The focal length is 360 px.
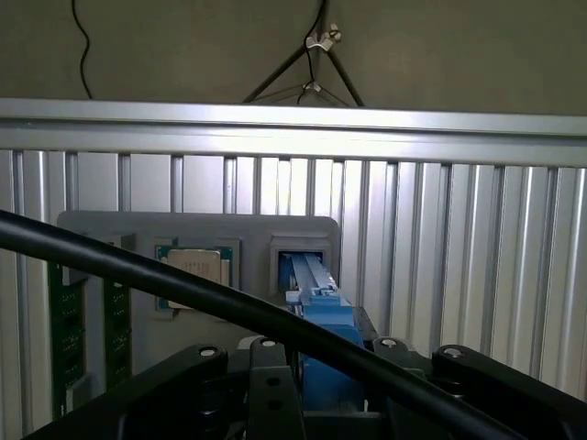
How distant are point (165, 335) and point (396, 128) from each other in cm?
23.1

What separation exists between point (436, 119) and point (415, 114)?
16 millimetres

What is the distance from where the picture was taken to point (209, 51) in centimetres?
107.9

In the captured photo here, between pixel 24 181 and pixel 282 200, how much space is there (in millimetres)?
193

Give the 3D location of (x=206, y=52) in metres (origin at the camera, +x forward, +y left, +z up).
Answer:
(1.079, 0.260, 0.515)

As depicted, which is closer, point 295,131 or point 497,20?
point 295,131

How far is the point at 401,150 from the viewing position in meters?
0.27

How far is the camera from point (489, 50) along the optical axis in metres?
1.11

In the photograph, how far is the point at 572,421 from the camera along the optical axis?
0.242 ft

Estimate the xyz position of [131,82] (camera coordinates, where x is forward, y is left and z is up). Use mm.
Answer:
(1079, 487, 428)

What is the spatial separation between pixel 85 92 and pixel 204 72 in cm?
36.6

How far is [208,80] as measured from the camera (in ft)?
3.54

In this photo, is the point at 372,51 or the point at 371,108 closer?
the point at 371,108

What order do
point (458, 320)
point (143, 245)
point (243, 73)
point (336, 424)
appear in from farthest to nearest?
point (243, 73)
point (458, 320)
point (143, 245)
point (336, 424)

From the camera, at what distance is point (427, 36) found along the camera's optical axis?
43.41 inches

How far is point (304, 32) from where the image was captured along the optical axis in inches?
42.55

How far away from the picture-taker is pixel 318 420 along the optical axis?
0.08 m
